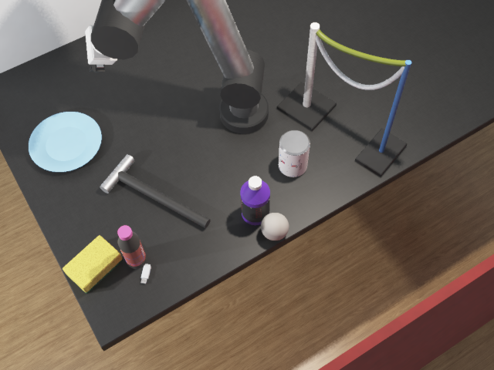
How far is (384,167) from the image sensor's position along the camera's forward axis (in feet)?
5.192

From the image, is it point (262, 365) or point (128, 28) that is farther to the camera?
point (262, 365)

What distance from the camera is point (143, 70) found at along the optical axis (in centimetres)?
177.7

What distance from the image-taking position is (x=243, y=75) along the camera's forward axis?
1503 mm

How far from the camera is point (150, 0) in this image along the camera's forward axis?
1263 mm

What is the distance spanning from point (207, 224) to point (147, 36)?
2.151ft

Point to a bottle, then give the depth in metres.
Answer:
(131, 247), 1.379 metres

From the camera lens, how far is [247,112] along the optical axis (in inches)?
63.99

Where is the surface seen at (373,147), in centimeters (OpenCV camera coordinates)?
(32.5, -9.6, 161.3)

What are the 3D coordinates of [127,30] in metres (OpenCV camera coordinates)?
(-0.242, -0.314, 1.272)

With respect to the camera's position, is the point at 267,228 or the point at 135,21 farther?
the point at 267,228

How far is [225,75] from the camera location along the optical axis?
1.516m

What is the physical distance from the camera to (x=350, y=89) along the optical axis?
1.730 m

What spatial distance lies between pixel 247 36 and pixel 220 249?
2.241 feet

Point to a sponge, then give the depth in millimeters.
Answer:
[93,264], 1442 millimeters

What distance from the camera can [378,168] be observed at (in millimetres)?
1582

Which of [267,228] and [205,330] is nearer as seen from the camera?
[267,228]

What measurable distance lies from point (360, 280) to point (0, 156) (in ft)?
5.056

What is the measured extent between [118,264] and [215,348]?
82.1 centimetres
